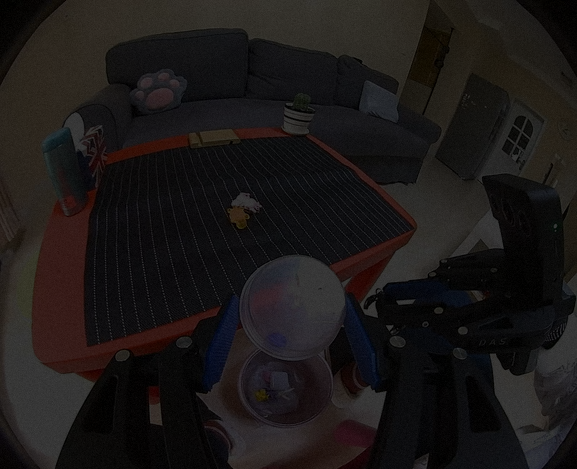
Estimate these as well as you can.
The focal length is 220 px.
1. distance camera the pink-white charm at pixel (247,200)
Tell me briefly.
0.342 m.
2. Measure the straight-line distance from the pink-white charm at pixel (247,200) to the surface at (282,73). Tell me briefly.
Straight line: 1.169 m.
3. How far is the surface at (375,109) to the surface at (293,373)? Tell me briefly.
That's roughly 1.724 m.
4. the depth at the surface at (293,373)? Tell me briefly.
About 0.558 m from the camera.
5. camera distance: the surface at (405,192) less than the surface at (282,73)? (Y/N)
N
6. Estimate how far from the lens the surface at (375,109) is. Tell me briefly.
Looks like 1.359 m.
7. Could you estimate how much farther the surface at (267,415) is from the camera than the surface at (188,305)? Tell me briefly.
It's 0.255 m farther away.
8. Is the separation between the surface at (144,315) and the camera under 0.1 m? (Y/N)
N
